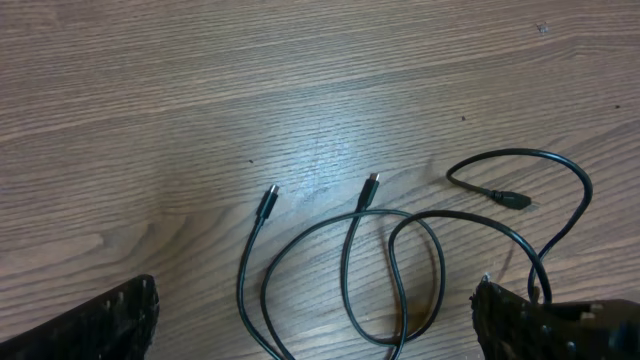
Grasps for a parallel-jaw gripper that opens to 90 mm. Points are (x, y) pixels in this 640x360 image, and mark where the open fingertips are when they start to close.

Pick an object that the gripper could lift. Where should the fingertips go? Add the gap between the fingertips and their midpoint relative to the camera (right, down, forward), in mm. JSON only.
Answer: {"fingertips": [[547, 139], [562, 199]], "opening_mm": 61, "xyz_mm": [232, -11, 320]}

